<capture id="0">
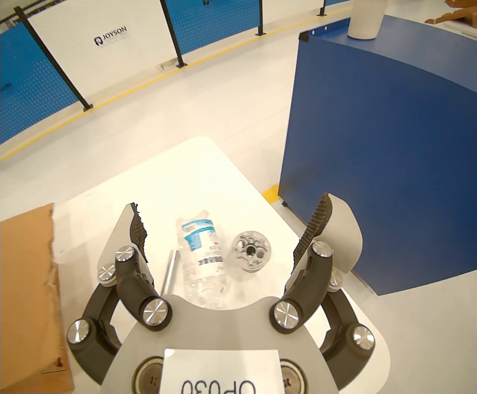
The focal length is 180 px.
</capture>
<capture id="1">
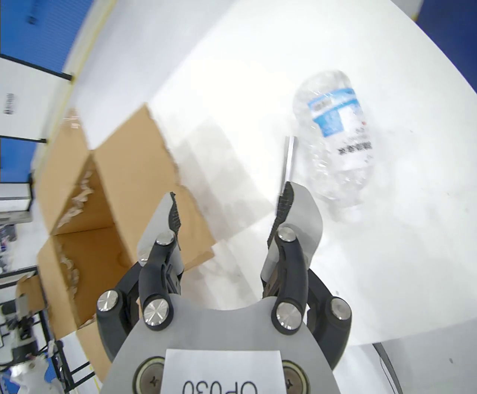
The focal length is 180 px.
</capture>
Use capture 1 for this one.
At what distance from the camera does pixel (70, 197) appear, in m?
Around 0.34 m.

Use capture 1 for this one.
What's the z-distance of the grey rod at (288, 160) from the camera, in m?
Around 0.27 m.

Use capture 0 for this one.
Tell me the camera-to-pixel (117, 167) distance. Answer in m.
Around 1.51 m.

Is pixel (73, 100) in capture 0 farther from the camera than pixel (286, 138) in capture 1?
Yes.

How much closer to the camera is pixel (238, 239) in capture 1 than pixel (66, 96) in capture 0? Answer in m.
1.76 m.

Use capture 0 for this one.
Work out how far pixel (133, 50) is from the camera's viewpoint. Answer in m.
Around 2.15 m.

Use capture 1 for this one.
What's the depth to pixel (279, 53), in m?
Around 0.28 m.

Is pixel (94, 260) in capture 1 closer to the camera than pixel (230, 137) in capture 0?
Yes.

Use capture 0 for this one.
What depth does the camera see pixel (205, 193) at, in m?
Around 0.41 m.

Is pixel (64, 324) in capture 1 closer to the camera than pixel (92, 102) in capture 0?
Yes.

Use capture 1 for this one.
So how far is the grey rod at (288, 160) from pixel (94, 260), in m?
Around 0.52 m.

